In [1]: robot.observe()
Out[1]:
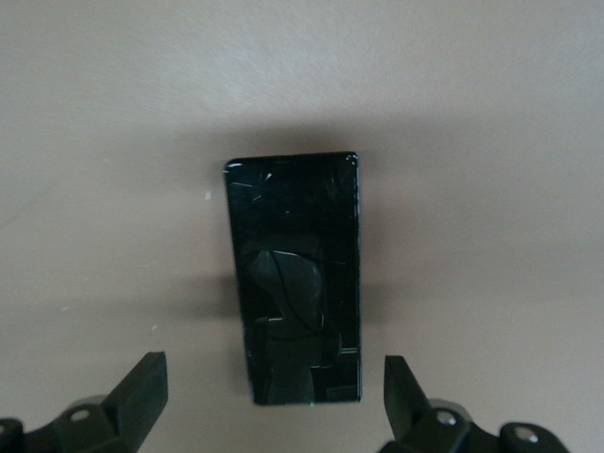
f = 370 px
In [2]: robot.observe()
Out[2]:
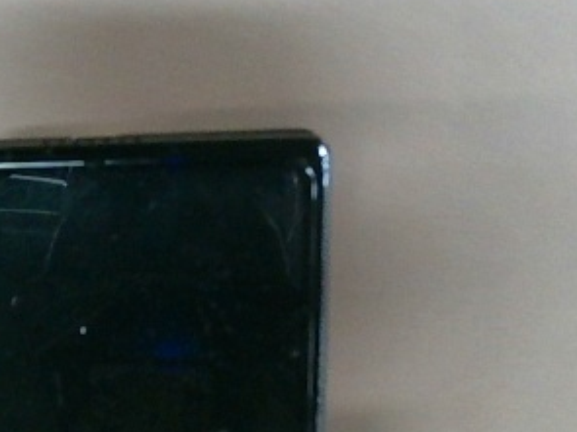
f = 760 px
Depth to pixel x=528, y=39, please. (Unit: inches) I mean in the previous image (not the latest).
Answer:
Pixel x=528, y=39 sits about 7.2 inches away.
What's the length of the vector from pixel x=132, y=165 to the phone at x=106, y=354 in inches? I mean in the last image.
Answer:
roughly 1.2 inches
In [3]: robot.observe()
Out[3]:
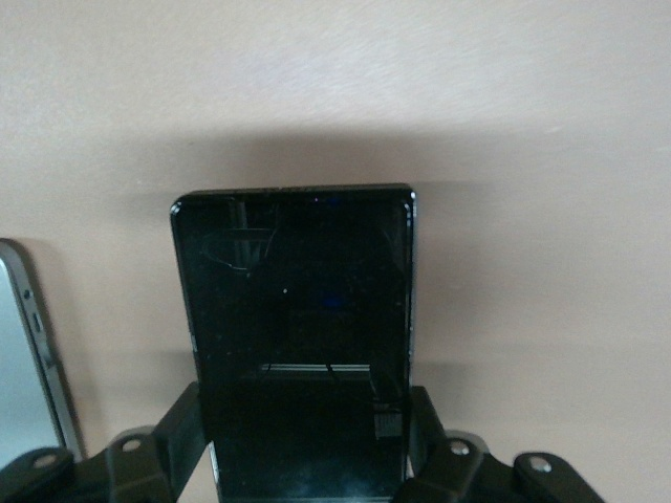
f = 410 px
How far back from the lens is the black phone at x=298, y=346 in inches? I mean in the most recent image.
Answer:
Roughly 4.9 inches from the viewpoint.
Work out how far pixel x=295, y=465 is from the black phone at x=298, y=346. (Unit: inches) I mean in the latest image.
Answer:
roughly 1.8 inches
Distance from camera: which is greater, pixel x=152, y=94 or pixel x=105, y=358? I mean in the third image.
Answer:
Looks like pixel x=105, y=358.
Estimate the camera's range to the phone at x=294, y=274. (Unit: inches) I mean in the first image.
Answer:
I'd say 7.7 inches.
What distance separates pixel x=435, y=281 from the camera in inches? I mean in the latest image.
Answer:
5.8 inches or so.
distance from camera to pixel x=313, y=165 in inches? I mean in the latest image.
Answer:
Roughly 5.5 inches.
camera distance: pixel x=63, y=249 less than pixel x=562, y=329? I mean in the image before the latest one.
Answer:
Yes.
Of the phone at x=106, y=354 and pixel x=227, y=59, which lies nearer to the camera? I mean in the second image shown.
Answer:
The phone at x=106, y=354, I think.
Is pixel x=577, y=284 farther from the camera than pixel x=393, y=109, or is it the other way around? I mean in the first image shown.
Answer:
Pixel x=577, y=284 sits farther back.
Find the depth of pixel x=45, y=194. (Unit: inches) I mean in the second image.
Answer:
The depth is 4.3 inches.
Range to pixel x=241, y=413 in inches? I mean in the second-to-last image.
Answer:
About 4.7 inches from the camera.
